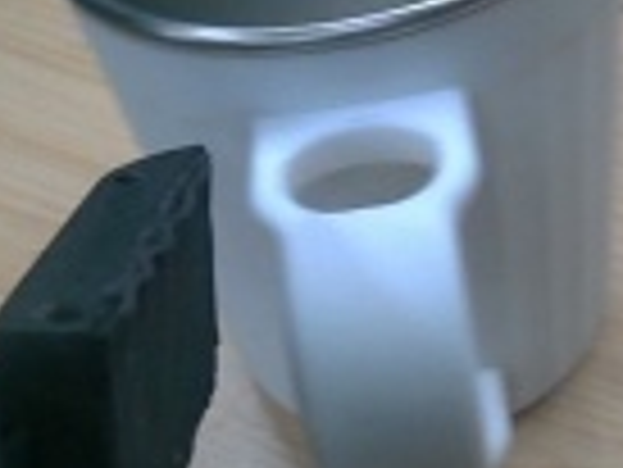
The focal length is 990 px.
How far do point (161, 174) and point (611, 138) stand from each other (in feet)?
0.30

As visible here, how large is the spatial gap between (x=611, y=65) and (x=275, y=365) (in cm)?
7.9

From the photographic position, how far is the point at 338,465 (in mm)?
114

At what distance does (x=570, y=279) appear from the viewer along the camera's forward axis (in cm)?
16.8

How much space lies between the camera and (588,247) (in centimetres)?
16.7

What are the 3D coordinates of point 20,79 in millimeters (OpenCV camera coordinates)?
(-87, -47, 304)

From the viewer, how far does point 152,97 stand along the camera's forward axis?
135 mm

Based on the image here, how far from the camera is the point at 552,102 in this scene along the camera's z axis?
13.3cm

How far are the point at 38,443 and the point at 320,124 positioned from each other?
6.1 centimetres

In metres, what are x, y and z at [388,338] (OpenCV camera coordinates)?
(0.009, 0.011, 0.108)

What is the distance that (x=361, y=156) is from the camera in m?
0.12

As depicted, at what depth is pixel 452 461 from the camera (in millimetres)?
113

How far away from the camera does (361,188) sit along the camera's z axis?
0.420ft

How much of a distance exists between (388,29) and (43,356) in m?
0.06

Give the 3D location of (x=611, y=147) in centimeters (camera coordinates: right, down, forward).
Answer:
(5.0, -1.4, 16.0)

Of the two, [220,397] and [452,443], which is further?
[220,397]

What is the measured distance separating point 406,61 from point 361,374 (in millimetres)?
38

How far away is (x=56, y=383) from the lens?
7.1 cm

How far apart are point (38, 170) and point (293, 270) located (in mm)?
183
